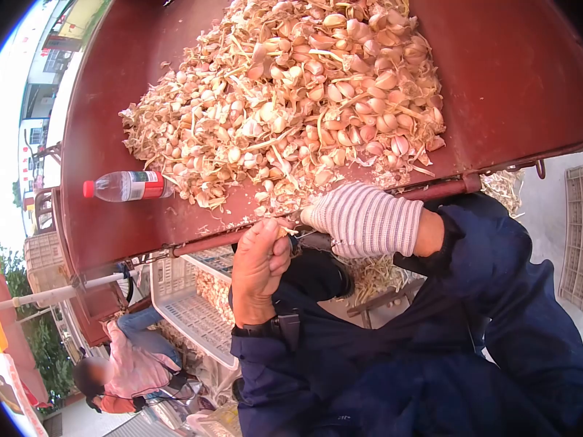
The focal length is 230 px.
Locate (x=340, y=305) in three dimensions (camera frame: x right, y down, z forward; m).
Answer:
(0.175, 0.310, 0.750)

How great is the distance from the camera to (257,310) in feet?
0.928

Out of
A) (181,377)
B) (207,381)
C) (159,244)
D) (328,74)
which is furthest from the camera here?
(207,381)

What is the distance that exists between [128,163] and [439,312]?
69.9cm

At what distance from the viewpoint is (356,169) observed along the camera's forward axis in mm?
306

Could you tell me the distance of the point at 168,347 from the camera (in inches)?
39.16

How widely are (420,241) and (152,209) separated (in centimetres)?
55.1

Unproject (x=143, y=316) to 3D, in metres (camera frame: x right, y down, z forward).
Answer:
(-0.775, 0.499, 0.902)

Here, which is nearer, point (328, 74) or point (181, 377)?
point (328, 74)

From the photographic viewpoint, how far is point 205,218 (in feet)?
1.459

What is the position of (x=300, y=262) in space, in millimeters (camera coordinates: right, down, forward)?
(23, 115, 574)

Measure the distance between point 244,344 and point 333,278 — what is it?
1.359 ft

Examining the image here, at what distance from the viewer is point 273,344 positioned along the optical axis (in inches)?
10.39

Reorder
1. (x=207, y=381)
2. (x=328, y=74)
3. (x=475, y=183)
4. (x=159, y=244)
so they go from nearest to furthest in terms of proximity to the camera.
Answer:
(x=475, y=183), (x=328, y=74), (x=159, y=244), (x=207, y=381)

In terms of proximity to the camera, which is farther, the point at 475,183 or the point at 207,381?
the point at 207,381

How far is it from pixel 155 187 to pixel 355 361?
0.528 metres

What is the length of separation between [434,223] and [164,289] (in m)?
1.070

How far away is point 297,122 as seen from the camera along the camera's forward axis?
302 millimetres

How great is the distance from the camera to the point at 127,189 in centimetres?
36.3

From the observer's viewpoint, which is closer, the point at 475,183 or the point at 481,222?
the point at 481,222

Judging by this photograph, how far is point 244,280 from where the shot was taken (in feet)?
0.862

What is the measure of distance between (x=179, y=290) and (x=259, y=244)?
93.8cm

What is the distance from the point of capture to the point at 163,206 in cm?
49.3
